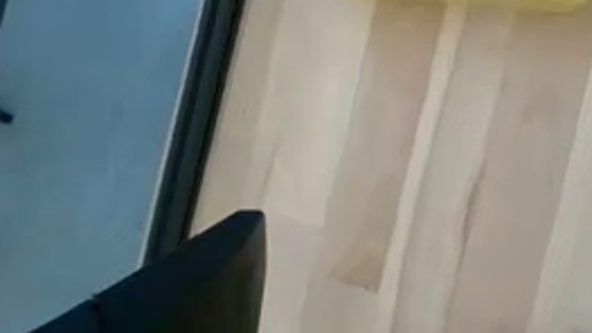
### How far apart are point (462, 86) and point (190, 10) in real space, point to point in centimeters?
around 122 centimetres

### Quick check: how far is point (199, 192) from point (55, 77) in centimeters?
around 133 centimetres

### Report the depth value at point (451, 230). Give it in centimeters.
around 44 centimetres

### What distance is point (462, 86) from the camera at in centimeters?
around 44 centimetres

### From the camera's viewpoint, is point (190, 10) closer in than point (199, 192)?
no

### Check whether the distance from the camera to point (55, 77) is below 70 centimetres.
no

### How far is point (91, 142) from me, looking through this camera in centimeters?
around 168 centimetres

